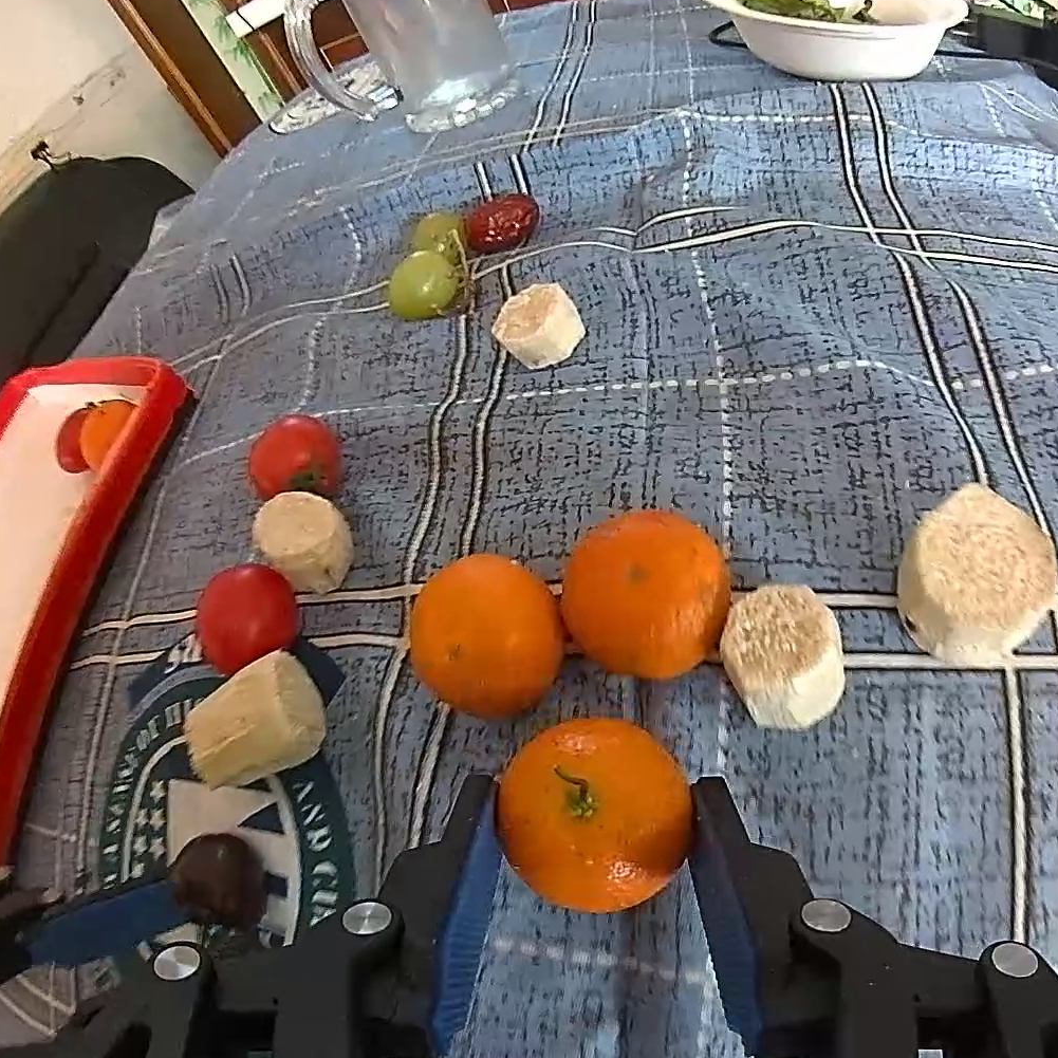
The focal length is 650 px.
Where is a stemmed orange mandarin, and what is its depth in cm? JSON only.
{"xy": [595, 815], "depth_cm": 10.2}
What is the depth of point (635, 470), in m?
0.17
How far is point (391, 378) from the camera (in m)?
0.21
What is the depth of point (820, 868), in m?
0.12
